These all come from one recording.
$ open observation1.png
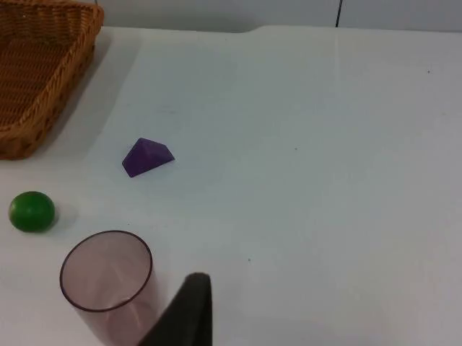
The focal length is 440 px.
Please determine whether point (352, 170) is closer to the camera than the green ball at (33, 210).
No
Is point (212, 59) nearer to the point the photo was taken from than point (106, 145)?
No
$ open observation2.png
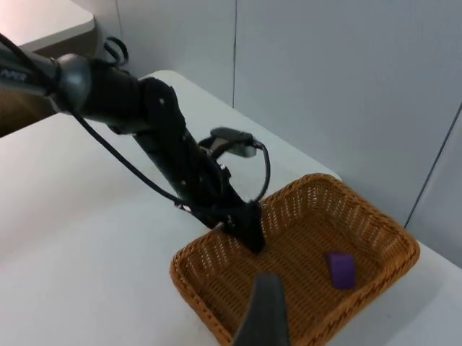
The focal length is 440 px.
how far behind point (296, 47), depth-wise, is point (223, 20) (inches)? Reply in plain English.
The difference in camera distance, point (223, 20) minus point (296, 47), is 4.4 inches.
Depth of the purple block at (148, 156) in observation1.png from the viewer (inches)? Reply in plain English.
The purple block at (148, 156) in observation1.png lies at roughly 20.2 inches from the camera.
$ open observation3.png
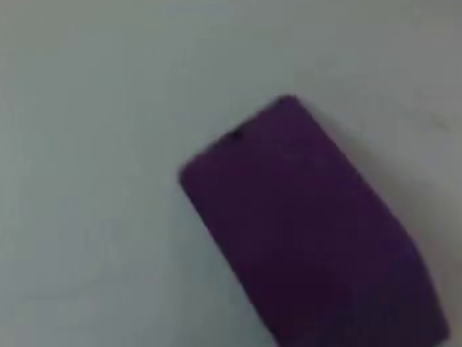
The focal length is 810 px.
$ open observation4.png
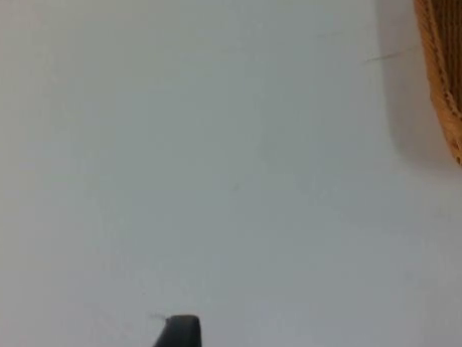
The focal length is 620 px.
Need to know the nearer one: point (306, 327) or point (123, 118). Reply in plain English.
Measured from the camera, the closer of point (306, 327) and point (123, 118) is point (306, 327).
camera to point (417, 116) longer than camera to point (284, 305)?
Yes
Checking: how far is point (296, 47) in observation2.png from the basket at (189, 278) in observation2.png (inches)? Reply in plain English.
The straight-line distance between point (296, 47) in observation2.png and the basket at (189, 278) in observation2.png is 16.2 inches.
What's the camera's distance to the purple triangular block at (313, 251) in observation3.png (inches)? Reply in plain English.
From where the picture was taken, the purple triangular block at (313, 251) in observation3.png is about 5.7 inches away.
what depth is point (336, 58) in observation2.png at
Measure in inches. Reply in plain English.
Point (336, 58) in observation2.png is at a depth of 26.5 inches.
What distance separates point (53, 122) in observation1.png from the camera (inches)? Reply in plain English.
From the lens, point (53, 122) in observation1.png is about 22.5 inches away.
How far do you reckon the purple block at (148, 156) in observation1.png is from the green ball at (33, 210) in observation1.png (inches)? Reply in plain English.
Measured in 3D, the distance from the purple block at (148, 156) in observation1.png to the green ball at (33, 210) in observation1.png is 5.4 inches.
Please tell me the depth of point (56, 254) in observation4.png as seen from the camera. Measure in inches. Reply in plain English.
Point (56, 254) in observation4.png appears at a camera distance of 18.6 inches.
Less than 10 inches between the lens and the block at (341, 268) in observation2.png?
No
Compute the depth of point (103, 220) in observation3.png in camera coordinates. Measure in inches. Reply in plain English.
The camera sees point (103, 220) in observation3.png at a depth of 6.4 inches.
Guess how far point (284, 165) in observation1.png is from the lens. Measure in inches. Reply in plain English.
In camera coordinates, point (284, 165) in observation1.png has a depth of 21.0 inches.
